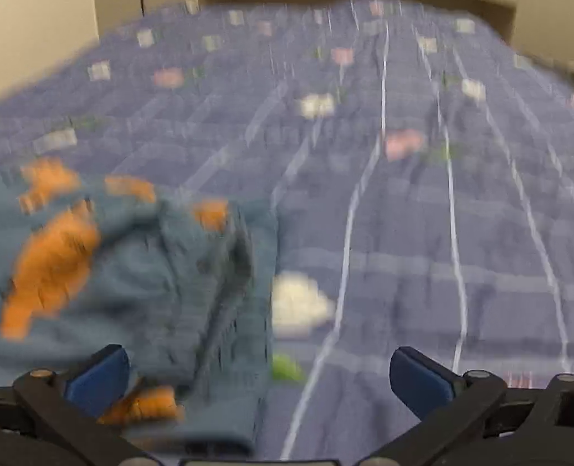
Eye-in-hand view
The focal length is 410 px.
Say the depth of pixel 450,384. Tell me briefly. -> Maybe 9.0 centimeters.
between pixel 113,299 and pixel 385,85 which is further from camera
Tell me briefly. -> Pixel 385,85, by depth.
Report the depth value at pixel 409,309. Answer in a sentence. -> That's 21.7 centimeters.
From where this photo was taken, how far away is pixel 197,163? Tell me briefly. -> 35.6 centimeters from the camera.
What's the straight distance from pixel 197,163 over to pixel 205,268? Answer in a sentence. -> They're about 17.8 centimeters apart.
